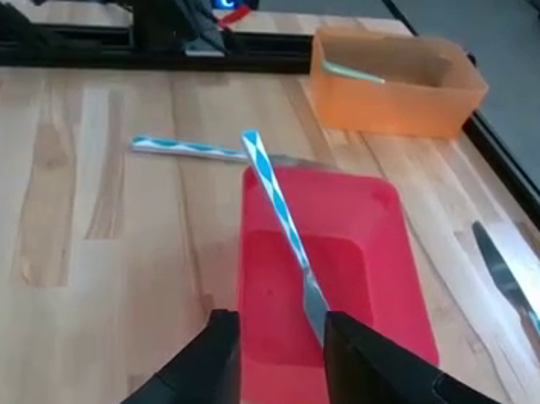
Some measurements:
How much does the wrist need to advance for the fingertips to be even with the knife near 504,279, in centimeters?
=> 30.8 centimeters.
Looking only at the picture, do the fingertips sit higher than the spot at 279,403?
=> Yes.
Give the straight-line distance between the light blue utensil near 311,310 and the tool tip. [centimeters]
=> 25.6 centimeters.
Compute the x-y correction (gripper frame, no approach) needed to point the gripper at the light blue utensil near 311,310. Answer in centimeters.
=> 3.7 centimeters to the right, then 11.1 centimeters down.
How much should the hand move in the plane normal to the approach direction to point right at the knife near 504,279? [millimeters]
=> 219 millimeters to the right, then 122 millimeters down.
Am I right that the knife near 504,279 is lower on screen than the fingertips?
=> No.
